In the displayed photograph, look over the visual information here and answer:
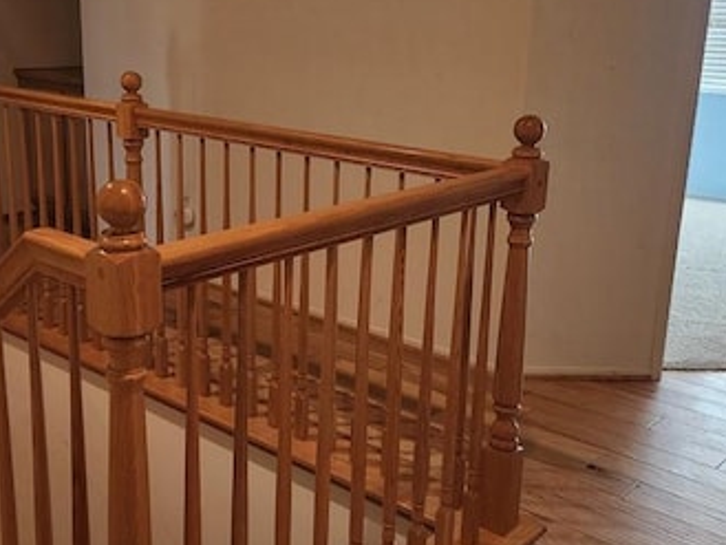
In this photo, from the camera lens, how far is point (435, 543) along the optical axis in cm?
205

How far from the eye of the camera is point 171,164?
3.99 meters

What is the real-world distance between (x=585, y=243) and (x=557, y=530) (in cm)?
119

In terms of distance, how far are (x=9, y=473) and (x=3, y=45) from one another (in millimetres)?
4309

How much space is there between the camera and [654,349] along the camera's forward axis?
3.35m

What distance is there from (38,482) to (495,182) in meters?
1.05

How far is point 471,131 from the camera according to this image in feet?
10.4

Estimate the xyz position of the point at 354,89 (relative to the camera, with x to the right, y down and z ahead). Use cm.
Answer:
(-4, -70, 338)

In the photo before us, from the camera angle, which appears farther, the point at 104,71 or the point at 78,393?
the point at 104,71

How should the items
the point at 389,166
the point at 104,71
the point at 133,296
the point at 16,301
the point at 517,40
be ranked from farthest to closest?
the point at 104,71, the point at 517,40, the point at 389,166, the point at 16,301, the point at 133,296

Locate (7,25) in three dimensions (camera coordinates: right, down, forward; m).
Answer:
(-2.12, -1.47, 5.16)

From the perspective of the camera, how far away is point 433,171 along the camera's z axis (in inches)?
83.1

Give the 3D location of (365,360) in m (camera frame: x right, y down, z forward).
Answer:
(0.00, 0.16, 1.64)

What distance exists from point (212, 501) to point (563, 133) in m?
1.73

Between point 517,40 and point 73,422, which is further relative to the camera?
point 517,40

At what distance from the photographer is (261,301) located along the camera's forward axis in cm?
373

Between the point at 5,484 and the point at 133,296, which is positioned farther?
the point at 5,484

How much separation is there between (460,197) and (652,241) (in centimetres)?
170

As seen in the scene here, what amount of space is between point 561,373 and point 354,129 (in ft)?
3.95

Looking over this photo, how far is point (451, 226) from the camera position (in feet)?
10.9

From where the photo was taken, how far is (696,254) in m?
5.25

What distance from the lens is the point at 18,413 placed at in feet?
11.6

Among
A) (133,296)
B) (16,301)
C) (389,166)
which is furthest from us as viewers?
(389,166)
